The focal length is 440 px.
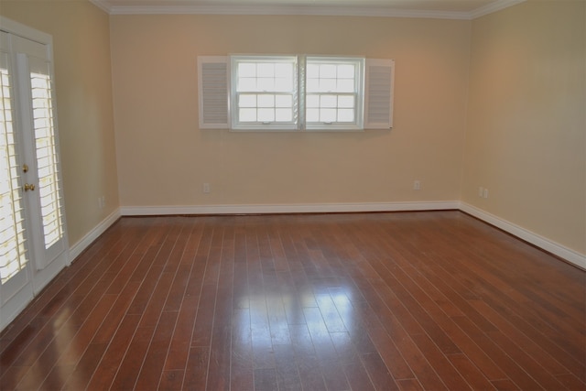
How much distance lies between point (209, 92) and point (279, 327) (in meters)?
3.61

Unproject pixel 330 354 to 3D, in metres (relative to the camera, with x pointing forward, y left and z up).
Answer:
(2.67, -0.22, -0.96)

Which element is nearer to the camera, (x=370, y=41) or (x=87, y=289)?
(x=87, y=289)

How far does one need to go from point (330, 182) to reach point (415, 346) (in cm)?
354

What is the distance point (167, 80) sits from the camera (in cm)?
566

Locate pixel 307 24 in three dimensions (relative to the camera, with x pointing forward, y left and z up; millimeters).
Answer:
(5676, -183, 2203)

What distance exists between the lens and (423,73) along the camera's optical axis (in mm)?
5973

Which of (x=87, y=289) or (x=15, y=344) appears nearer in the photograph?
(x=15, y=344)

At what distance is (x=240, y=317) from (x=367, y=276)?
1.29 m

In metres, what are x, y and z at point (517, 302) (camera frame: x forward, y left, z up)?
(3.38, -1.72, -0.82)

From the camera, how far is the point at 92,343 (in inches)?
108

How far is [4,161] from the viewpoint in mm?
2924

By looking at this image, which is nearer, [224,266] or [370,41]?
[224,266]

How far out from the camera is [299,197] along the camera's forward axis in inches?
240

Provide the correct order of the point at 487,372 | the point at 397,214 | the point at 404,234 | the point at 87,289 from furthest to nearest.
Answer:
the point at 397,214 > the point at 404,234 > the point at 87,289 > the point at 487,372

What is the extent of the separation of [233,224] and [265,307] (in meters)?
2.39

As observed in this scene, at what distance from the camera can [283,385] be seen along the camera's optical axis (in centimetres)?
238

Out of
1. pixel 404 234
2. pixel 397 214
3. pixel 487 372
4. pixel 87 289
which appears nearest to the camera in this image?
pixel 487 372

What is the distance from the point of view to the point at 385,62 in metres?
5.84

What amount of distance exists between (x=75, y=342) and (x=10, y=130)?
1.50 meters

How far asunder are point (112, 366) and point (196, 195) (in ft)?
11.8

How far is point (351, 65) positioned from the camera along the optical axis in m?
5.92

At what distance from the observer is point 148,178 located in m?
5.86
